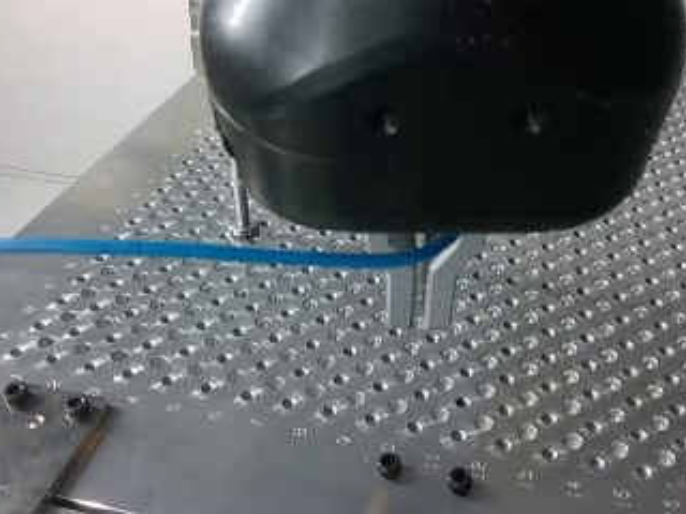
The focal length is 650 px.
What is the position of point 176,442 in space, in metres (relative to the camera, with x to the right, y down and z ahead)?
(-0.073, 0.081, 0.287)

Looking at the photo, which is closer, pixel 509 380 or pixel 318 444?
pixel 318 444

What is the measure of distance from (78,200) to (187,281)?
12.1 centimetres

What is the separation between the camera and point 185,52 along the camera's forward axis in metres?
1.46

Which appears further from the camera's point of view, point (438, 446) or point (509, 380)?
point (509, 380)

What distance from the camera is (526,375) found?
1.043 feet

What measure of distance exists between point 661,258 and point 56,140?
1.60 meters

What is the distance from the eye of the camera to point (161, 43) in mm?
1460

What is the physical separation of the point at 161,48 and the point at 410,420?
53.30 inches

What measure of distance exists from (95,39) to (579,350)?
1.44 metres

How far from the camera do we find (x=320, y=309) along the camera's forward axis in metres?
0.36

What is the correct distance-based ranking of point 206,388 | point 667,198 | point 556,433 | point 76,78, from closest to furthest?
1. point 556,433
2. point 206,388
3. point 667,198
4. point 76,78

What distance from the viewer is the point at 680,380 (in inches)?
12.46

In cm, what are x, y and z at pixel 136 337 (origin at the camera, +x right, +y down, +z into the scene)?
(-10.6, 4.1, 33.9)

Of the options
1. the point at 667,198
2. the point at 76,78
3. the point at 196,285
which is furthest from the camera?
the point at 76,78

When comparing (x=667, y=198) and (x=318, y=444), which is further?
(x=667, y=198)

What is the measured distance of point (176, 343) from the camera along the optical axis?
33.5 centimetres

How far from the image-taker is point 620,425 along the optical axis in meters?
0.29

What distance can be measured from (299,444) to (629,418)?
0.15 m

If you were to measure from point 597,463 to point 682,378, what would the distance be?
2.96 inches

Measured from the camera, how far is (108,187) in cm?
45.5

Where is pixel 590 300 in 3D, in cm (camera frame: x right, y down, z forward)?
(14.0, 2.5, 36.4)

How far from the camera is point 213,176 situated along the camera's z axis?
0.47 meters
